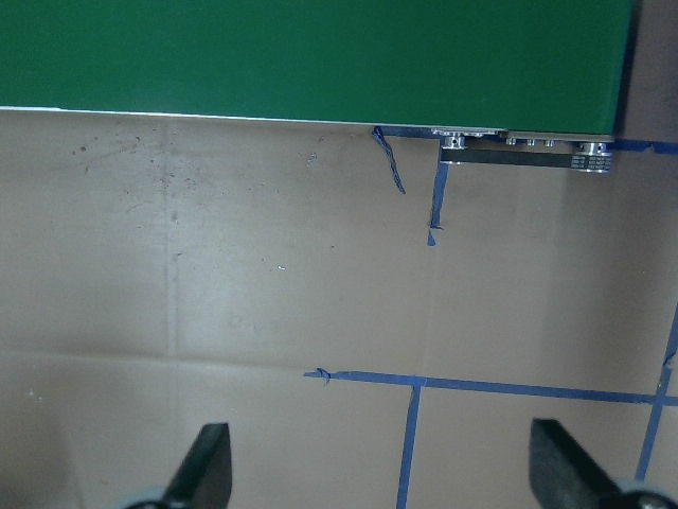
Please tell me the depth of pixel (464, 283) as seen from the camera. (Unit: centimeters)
46.4
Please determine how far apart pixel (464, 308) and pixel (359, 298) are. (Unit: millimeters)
100
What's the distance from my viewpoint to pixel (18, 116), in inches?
17.7
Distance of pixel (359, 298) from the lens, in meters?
0.472
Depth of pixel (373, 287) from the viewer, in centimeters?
47.0
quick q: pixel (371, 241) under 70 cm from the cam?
yes
